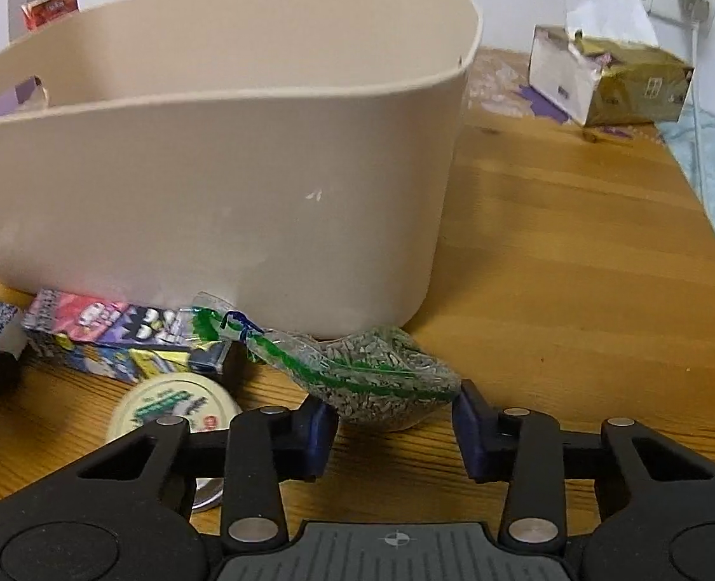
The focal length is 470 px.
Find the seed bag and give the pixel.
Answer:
(382, 382)

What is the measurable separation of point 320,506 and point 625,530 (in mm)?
126

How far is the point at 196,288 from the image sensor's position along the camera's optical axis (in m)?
0.178

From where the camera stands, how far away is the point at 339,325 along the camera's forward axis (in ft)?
0.622

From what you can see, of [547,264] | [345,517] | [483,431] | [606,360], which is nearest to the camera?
[483,431]

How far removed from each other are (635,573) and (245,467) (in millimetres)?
63

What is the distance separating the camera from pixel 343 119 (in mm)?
116

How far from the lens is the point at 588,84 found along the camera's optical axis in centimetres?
33.4

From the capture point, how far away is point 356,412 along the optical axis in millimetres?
126

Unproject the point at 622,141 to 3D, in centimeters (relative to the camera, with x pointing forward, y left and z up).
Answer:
(34.4, -22.4, 12.8)

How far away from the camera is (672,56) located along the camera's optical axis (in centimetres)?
34.0

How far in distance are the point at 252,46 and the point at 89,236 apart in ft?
0.649

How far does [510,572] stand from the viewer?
4.9 cm

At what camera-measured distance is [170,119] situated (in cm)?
11.8

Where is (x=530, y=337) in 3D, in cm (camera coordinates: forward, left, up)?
(20.8, -7.9, -2.2)

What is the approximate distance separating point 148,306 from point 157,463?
0.132 m

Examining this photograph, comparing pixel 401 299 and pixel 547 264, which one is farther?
pixel 547 264
